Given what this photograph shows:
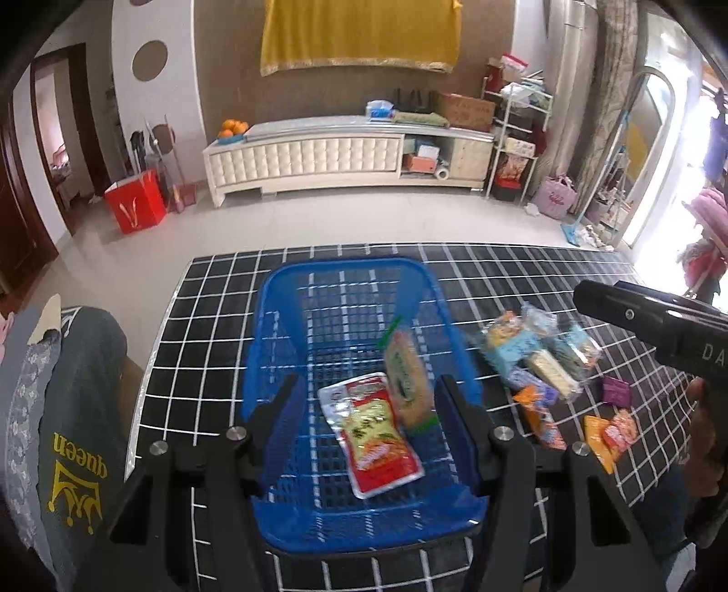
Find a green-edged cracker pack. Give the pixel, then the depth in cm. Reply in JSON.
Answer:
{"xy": [407, 378], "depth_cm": 28.0}

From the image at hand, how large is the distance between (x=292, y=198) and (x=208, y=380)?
1.348 meters

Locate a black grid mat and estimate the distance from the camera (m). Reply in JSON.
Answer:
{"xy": [523, 273], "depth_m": 0.467}

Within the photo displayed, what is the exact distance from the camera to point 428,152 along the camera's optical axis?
1383 mm

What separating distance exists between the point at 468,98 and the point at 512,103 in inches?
10.10

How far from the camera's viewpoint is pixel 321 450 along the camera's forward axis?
0.264m

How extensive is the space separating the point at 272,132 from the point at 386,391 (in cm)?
139.9

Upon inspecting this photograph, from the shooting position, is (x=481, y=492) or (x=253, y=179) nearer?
(x=481, y=492)

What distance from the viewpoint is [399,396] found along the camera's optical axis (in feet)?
0.939

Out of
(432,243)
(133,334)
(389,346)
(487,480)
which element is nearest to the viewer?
(487,480)

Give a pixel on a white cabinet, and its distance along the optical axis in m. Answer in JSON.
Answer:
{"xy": [319, 155], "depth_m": 1.311}

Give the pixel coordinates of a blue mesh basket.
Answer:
[351, 283]

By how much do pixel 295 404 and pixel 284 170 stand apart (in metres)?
1.517

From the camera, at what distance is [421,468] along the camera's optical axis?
24.9 centimetres

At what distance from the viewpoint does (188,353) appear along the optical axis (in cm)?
32.8

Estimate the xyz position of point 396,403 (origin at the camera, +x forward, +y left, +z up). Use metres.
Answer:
(0.288, -0.031, -0.106)

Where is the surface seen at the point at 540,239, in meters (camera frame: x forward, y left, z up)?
(1.319, -0.962, 0.369)

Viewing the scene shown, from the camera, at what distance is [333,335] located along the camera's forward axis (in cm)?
34.6

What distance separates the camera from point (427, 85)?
1.290 metres

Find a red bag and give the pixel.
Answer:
[137, 201]

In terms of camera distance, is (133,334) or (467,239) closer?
(133,334)

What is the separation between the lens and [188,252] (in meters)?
1.131
